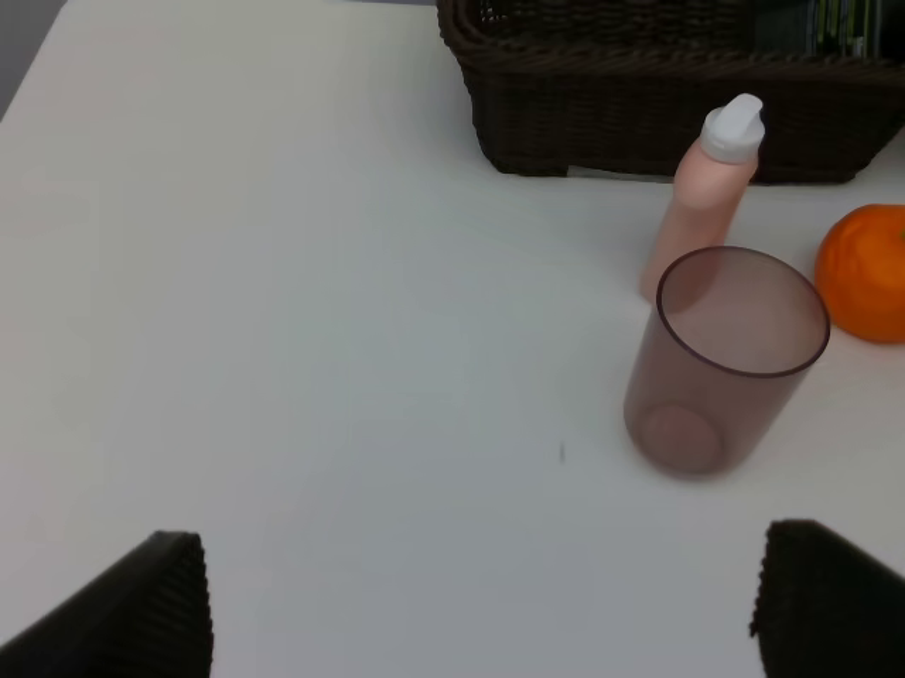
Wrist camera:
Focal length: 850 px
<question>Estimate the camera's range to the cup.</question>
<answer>38.0 cm or so.</answer>
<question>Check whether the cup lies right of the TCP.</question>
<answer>yep</answer>
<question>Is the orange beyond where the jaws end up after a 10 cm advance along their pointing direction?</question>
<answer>yep</answer>
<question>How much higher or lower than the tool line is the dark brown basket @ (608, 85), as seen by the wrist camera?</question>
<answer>It's 2.4 cm up.</answer>
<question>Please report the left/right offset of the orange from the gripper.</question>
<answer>From here, 19.9 cm to the right.</answer>
